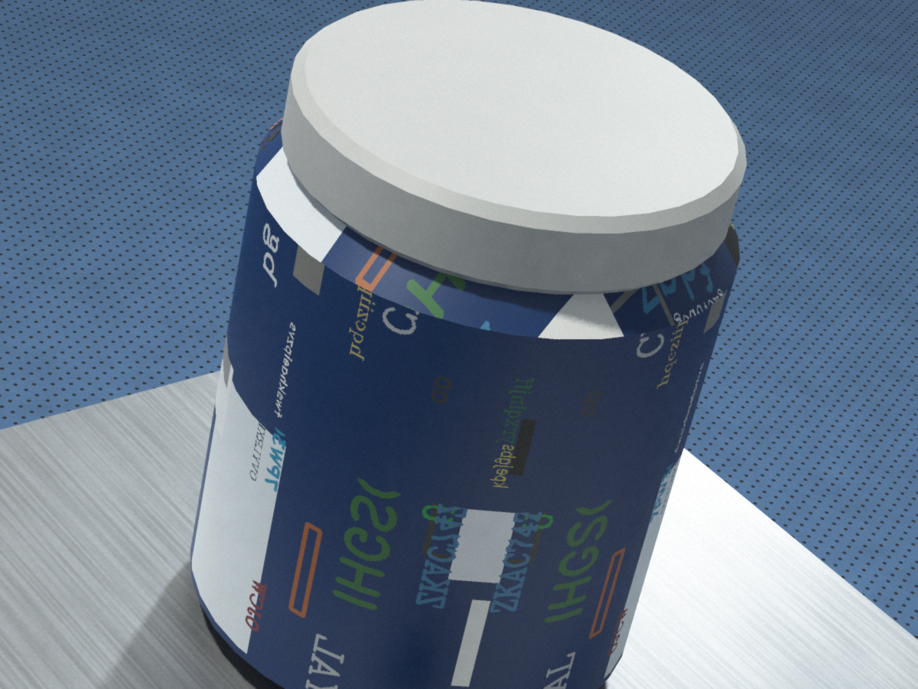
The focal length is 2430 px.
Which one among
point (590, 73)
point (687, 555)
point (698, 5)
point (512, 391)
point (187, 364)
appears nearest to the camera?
point (512, 391)

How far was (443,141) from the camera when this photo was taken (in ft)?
1.308

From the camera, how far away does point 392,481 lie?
0.409 meters

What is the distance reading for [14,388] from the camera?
2720 millimetres

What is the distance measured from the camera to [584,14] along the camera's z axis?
12.634ft

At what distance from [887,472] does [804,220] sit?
0.595 meters

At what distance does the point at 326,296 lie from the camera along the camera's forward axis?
400 mm

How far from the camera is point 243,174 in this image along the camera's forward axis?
3.220m

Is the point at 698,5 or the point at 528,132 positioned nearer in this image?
the point at 528,132

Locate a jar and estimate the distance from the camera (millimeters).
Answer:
(462, 351), 393 millimeters

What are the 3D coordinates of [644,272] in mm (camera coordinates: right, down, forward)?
(30, -12, 396)

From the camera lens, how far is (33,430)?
19.69 inches

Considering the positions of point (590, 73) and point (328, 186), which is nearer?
point (328, 186)

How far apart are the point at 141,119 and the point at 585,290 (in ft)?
9.669

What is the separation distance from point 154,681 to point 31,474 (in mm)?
64

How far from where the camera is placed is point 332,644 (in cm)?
43.0

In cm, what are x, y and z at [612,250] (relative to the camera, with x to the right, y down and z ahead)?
(2.5, -1.5, 39.0)

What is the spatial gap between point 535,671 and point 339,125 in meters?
0.107
